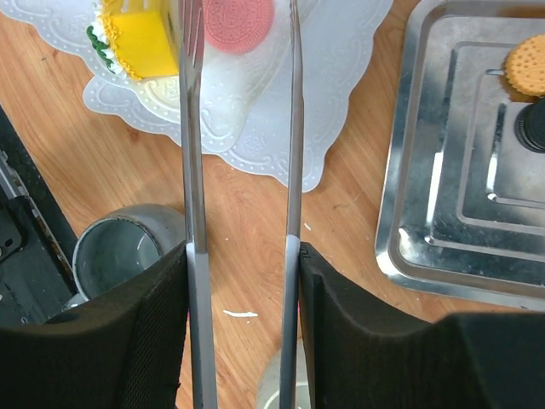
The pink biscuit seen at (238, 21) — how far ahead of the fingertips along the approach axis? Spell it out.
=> thirteen centimetres
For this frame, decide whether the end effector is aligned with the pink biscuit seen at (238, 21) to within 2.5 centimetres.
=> no
